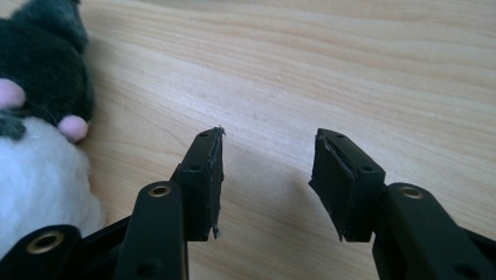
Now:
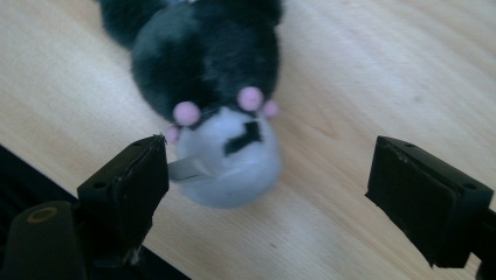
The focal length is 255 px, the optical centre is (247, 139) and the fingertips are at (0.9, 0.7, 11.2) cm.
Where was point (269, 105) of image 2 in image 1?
[68, 119]
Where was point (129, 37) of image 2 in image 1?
out of view
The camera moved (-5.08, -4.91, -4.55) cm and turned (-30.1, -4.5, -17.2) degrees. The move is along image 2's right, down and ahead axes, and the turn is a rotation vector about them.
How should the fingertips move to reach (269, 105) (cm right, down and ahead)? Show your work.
Match in image 1: (68, 119)
Lens distortion: small
Without the rotation = (68, 119) rotated by (30.1, 4.5, 17.2) degrees = (92, -96)
Parallax in y = -96 - 105 = -201 px
Pixels from centre = -96 - 139 = -235 px
Depth = (focal length * move down - pixels from centre * move ahead) / parallax = (255 * (-4.91) - (-235) * (-4.55)) / (-201) = (-1252.05 - 1069.25) / (-201) = -2321.3 / (-201) = 11.5 cm
Right of the camera = (x - centre x) * depth / focal length = (269 - 247) * 11.5 / 255 = 1.0 cm
Down from the camera = (y - centre y) * depth / focal length = (105 - 139) * 11.5 / 255 = -1.5 cm
Offset = (right, down, depth) - fingertips = (1.0, -1.5, 11.5) - (0.9, 0.7, 11.2) = (0.1, -2.2, 0.3) cm
Is that point where the fingertips would close? no
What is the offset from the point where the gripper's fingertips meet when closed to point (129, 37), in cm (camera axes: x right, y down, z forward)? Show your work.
Match in image 1: out of view, so can't triangulate
Depth ~ 11.8 cm
Right of the camera = (x - centre x) * depth / focal length = (129 - 247) * 11.8 / 255 = -5.5 cm
Down from the camera = (y - centre y) * depth / focal length = (37 - 139) * 11.8 / 255 = -4.7 cm
Offset = (right, down, depth) - fingertips = (-5.5, -4.7, 11.8) - (0.9, 0.7, 11.2) = (-6.4, -5.4, 0.6) cm
Is that point where the fingertips would close? no
